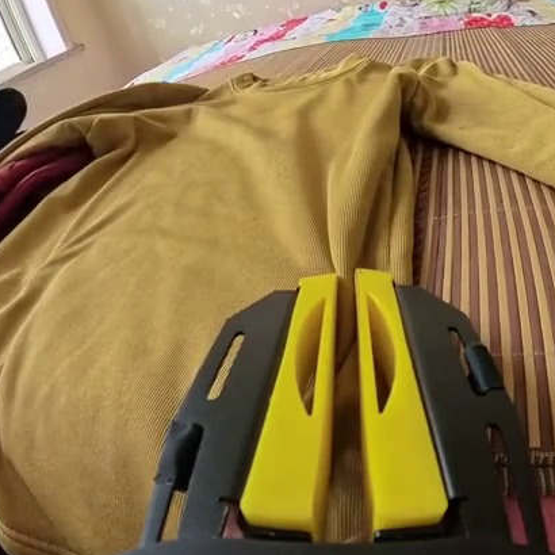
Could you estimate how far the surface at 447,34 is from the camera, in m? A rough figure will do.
Maybe 0.64 m.
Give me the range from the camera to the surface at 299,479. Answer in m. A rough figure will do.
0.06 m or so.
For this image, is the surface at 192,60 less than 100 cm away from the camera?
no
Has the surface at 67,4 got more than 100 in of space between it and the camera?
no
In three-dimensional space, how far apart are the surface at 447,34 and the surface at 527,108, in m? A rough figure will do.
Straight line: 0.59 m.
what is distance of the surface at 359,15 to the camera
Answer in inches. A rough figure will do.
Depth: 45 in.
